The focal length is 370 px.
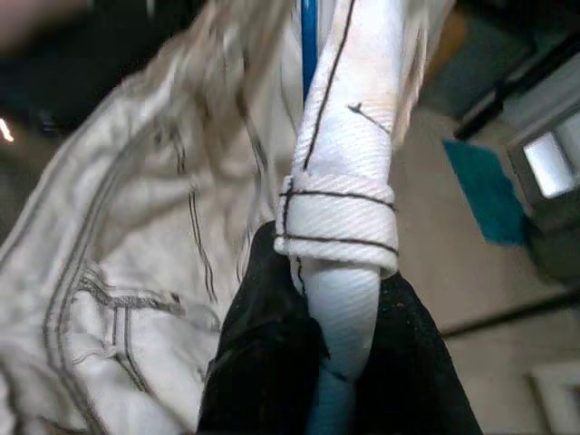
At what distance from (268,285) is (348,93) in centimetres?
3.6

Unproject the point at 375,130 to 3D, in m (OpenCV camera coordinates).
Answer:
(0.015, -0.014, 0.063)

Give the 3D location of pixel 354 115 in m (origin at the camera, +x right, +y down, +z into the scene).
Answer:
(0.011, -0.016, 0.063)

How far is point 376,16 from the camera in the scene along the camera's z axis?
0.070 metres

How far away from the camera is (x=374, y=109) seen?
64 mm

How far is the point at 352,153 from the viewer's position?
0.061 meters

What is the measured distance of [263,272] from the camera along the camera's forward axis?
0.221 ft

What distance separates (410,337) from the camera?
61mm

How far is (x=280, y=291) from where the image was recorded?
0.063 m

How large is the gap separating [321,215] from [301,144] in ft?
0.046

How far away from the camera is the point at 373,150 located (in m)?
0.062

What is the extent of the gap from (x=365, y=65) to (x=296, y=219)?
1.23 inches

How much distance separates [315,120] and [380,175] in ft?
0.048

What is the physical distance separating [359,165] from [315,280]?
0.020 m

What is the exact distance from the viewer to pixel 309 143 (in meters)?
0.063

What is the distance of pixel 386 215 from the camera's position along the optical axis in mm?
60

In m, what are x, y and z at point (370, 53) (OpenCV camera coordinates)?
(0.015, -0.029, 0.067)
